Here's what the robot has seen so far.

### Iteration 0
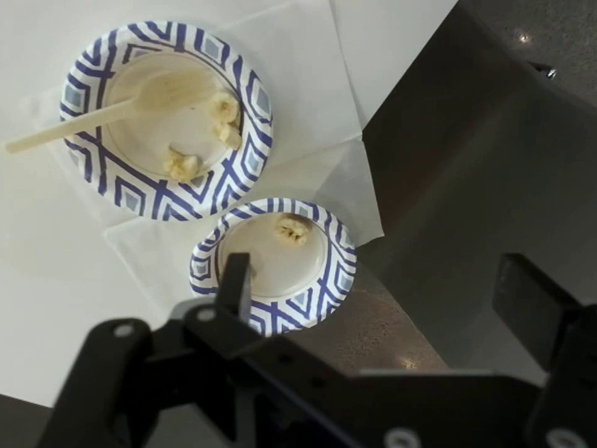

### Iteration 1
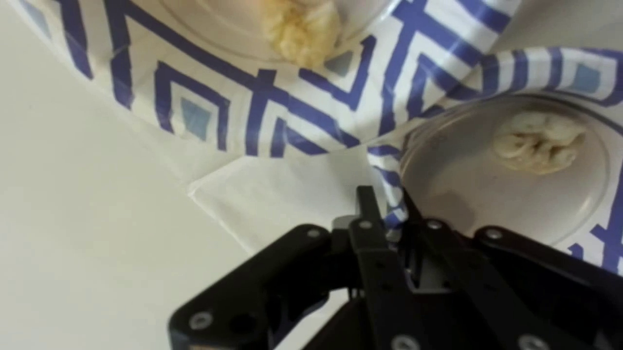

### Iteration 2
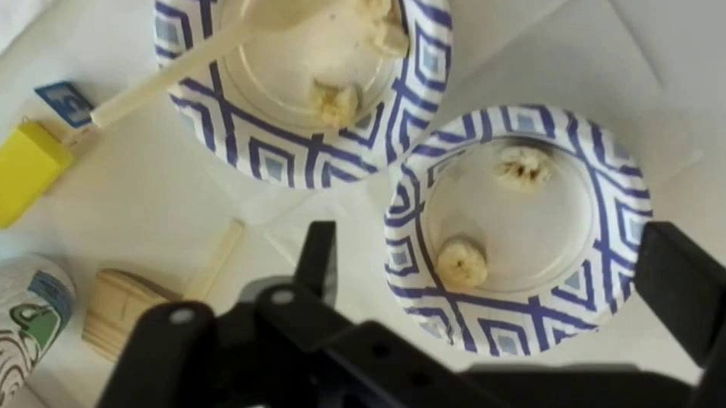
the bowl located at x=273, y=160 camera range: 29.8 cm
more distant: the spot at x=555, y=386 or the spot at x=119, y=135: the spot at x=119, y=135
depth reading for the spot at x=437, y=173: 30.3 cm
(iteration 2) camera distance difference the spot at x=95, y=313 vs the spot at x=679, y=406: 30.2 cm
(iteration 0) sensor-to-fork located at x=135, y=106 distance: 34.8 cm
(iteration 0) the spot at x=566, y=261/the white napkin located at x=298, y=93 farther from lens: the spot at x=566, y=261
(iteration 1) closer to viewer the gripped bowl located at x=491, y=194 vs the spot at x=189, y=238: the gripped bowl located at x=491, y=194
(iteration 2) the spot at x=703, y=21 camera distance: 28.6 cm
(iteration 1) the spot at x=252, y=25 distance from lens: 13.4 cm
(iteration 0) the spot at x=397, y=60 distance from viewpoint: 37.4 cm
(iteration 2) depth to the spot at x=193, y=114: 29.0 cm
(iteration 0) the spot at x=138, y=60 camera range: 33.6 cm
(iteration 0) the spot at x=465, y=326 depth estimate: 64.5 cm
